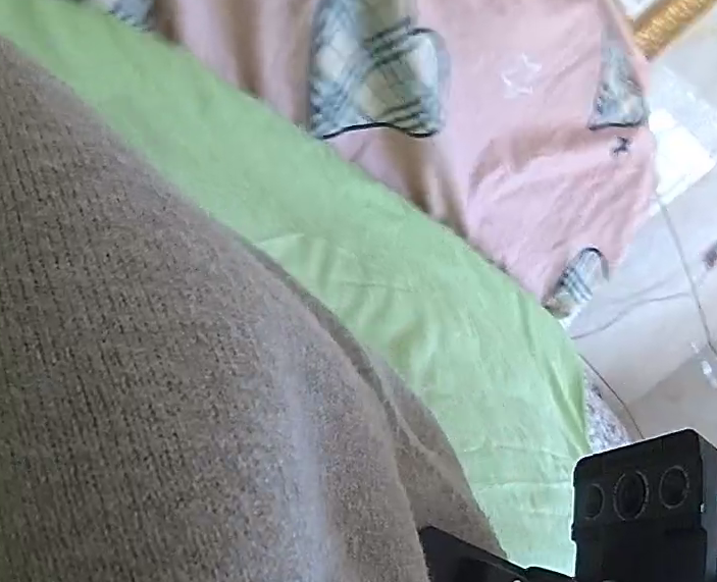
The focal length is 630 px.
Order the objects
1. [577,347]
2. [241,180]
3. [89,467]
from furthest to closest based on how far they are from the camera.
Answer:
[577,347], [241,180], [89,467]

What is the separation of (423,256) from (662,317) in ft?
4.102

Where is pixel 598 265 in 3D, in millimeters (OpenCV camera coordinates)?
(384, -59, 961)

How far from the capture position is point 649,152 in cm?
91.1

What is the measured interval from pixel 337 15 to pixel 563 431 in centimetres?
57.6

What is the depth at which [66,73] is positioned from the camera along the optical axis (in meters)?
0.366

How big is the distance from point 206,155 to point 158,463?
405 mm

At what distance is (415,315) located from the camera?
22.86 inches

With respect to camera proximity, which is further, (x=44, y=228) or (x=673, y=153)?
(x=673, y=153)

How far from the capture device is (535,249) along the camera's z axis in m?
0.889

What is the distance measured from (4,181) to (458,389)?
51.2 centimetres

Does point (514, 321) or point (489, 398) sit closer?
point (489, 398)

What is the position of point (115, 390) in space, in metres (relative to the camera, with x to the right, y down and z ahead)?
(-0.031, 0.012, 0.075)

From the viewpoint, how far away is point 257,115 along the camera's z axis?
1.719ft

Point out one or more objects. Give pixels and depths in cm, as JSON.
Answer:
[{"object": "folded beige garment", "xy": [153, 485], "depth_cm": 7.1}]

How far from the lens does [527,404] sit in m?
0.734

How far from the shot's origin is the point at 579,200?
2.899 feet

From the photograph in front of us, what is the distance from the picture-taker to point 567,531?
1.932ft
